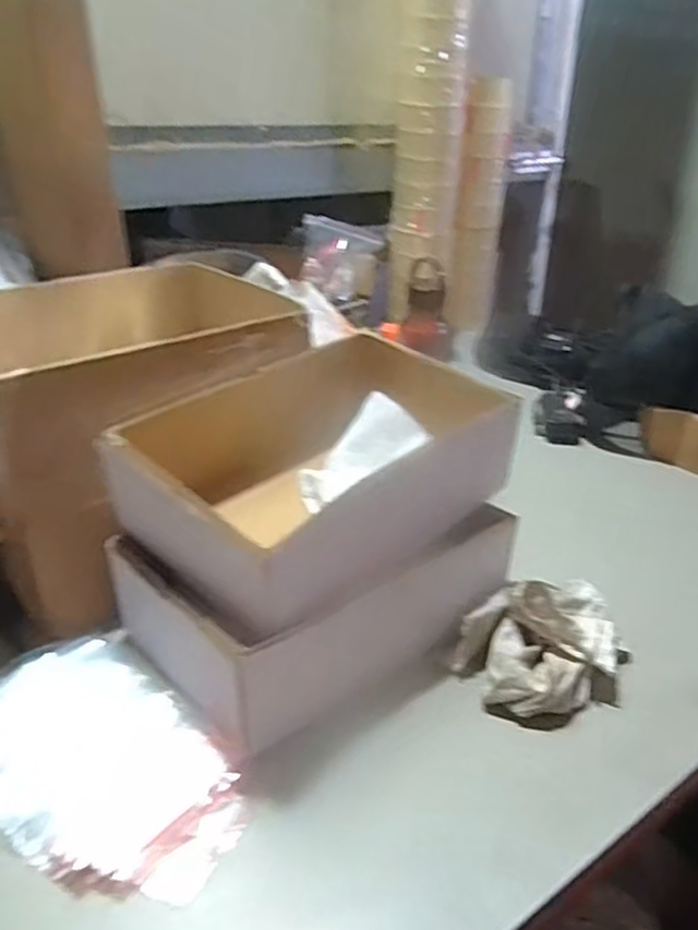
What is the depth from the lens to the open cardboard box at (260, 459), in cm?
64.7
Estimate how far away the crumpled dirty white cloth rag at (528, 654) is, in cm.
64.5
